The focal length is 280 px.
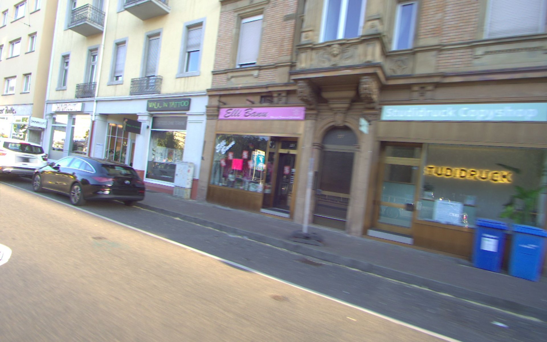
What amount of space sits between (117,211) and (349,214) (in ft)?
22.5

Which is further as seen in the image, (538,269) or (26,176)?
(26,176)

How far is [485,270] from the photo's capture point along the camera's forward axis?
6239mm

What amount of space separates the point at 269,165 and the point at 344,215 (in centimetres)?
380

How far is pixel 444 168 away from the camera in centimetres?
1020

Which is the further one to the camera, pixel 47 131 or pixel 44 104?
pixel 44 104

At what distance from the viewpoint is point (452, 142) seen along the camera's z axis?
7193mm

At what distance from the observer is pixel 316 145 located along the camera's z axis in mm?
9193

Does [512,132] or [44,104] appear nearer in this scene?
[512,132]

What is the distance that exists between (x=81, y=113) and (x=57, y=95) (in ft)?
13.0

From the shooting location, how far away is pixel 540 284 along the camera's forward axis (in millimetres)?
5708

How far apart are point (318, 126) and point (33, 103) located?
23.5 meters

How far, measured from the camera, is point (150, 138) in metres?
14.2

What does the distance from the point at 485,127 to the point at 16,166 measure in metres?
15.7

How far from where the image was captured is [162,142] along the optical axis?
16646 mm

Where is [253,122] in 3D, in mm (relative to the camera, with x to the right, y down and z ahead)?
(-796, -2014, 10501)

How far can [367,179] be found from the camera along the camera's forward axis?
8.25 meters

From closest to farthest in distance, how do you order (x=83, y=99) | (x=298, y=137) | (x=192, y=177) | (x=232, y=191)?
(x=298, y=137), (x=232, y=191), (x=192, y=177), (x=83, y=99)

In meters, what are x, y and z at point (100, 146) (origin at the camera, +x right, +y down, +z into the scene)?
(-10.37, -1.81, 16.71)

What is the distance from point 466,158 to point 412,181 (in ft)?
6.13

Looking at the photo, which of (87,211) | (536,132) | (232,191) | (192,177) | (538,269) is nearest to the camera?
(538,269)

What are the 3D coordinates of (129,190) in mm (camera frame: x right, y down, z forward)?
(-4365, 341, 8452)

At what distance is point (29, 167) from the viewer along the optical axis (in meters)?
11.2
